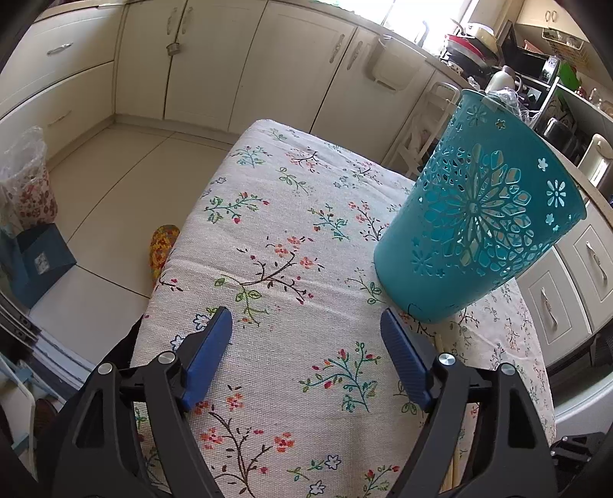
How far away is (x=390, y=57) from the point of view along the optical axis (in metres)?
0.585

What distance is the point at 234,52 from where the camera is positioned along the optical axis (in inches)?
26.91

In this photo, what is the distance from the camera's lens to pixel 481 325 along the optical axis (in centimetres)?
20.1

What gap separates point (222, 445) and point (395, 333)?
0.098 m

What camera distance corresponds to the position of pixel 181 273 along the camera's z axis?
12.7cm

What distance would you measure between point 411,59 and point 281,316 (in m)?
0.926

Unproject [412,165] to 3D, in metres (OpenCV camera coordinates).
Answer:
(0.405, -0.316, 0.788)

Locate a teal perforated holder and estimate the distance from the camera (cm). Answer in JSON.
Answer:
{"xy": [479, 215], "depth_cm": 10.6}

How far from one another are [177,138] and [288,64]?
62.8 cm

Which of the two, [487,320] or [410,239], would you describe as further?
[487,320]

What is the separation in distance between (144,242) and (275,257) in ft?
2.014

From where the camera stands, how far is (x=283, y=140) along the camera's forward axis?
0.276 m

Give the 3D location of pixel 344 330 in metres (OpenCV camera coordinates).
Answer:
(0.026, 0.052, 0.146)

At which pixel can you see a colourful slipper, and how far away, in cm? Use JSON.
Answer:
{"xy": [163, 245], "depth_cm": 49.4}

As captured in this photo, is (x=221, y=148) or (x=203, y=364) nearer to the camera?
(x=203, y=364)

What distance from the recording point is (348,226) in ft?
0.712

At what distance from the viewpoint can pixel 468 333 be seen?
0.609ft

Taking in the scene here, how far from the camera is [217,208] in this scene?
169mm

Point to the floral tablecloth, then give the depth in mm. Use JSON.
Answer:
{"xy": [291, 268], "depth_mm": 161}

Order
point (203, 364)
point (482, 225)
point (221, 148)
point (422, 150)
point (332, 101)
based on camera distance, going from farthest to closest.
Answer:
point (221, 148) > point (332, 101) > point (422, 150) > point (482, 225) > point (203, 364)
